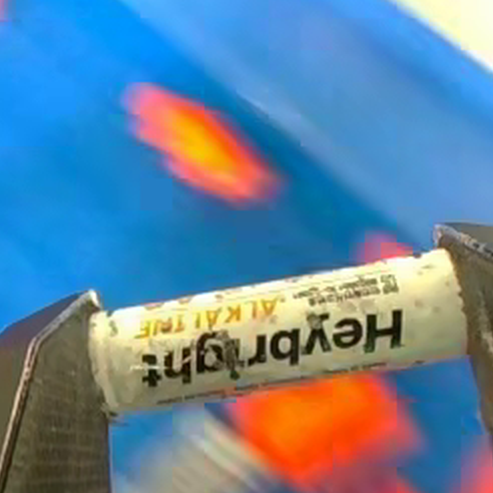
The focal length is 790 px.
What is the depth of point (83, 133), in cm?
20.9
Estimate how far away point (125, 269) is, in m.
0.195
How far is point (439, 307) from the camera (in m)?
0.094
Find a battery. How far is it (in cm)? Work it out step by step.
Location: (389, 313)
Opposite edges: (268, 283), (286, 382)
Size in the image = √((286 − 268)² + (382 − 283)²) = 101 px
True size ≈ 1.2 cm
Depth = focal length × true size ÷ size in the image = 790 × 1.2 ÷ 101 = 9.4 cm
